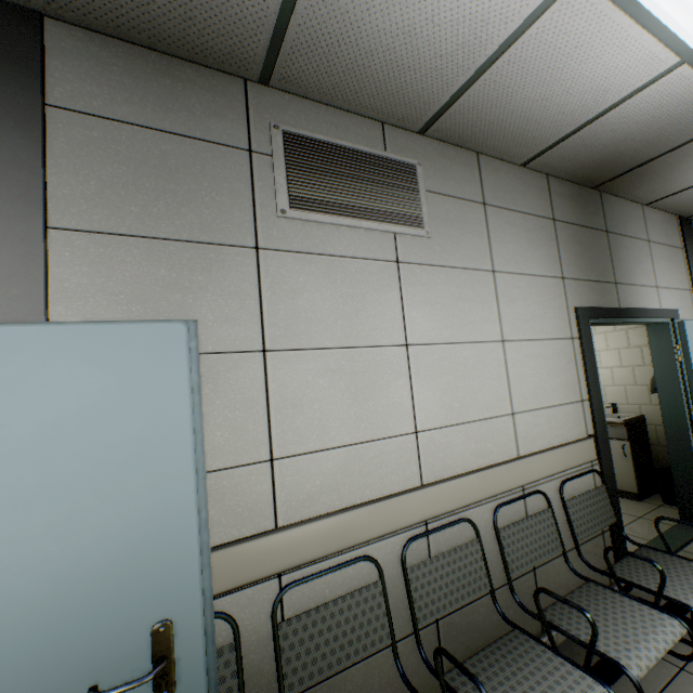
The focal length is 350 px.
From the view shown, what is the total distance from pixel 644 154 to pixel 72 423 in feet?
12.9

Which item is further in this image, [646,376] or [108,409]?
[646,376]

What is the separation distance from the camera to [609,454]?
8.93 feet

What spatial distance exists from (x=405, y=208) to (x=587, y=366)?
1.95 metres

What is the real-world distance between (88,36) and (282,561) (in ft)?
7.57

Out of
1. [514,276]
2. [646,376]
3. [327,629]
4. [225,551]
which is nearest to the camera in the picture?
[225,551]

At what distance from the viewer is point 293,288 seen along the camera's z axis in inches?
66.6

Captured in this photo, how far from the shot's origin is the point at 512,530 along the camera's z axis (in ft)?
6.77

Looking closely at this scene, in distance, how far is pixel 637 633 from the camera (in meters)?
1.64

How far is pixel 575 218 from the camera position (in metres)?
2.98

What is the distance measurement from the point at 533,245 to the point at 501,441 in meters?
1.51

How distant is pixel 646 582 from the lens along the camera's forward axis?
6.56 ft

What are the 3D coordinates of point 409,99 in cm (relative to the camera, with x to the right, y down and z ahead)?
(35, -137, 191)

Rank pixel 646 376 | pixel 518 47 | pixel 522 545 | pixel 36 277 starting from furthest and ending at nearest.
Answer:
pixel 646 376 > pixel 522 545 > pixel 518 47 > pixel 36 277

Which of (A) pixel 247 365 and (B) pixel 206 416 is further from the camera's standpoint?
(A) pixel 247 365

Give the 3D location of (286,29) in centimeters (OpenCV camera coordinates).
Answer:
(-26, -136, 149)

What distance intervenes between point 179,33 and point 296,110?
22.8 inches

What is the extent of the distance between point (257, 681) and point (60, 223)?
1.95 meters

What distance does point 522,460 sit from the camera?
2.22 metres

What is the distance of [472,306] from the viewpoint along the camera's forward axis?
2.25 metres

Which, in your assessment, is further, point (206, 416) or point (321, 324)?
point (321, 324)

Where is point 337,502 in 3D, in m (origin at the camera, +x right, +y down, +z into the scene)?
(-0.04, 0.75, 1.65)

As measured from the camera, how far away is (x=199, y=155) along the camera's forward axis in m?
1.56
